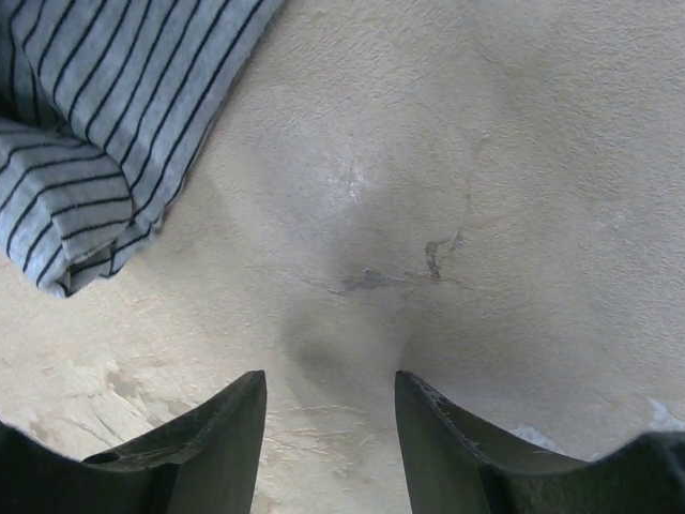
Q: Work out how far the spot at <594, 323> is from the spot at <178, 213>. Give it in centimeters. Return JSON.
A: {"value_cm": 13.2}
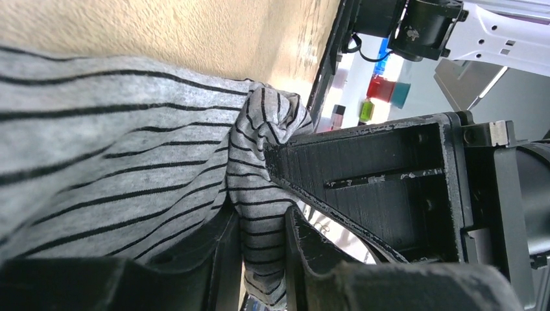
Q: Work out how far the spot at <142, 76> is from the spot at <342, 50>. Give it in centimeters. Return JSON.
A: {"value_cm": 39.7}
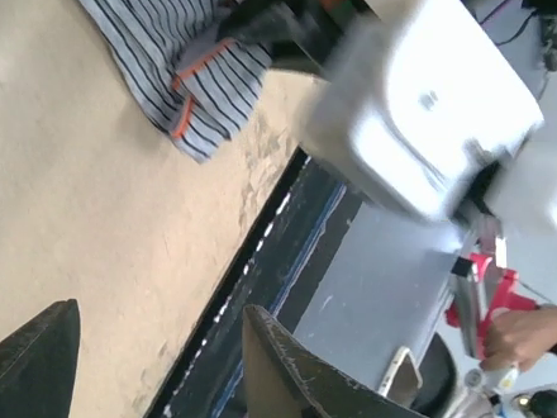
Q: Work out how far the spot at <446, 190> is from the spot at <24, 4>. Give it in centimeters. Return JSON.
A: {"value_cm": 16.7}
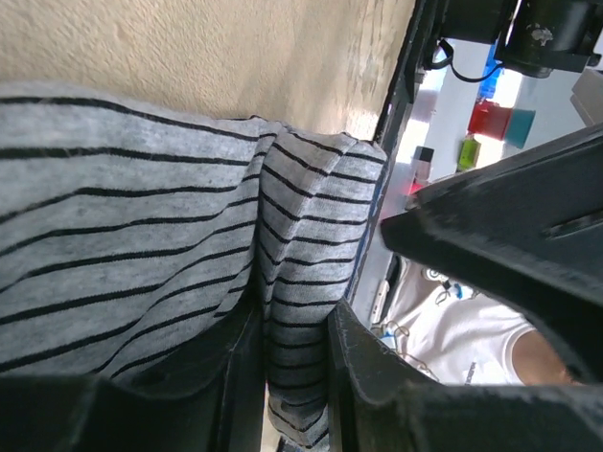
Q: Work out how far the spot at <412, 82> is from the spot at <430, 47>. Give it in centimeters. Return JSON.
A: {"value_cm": 5.4}
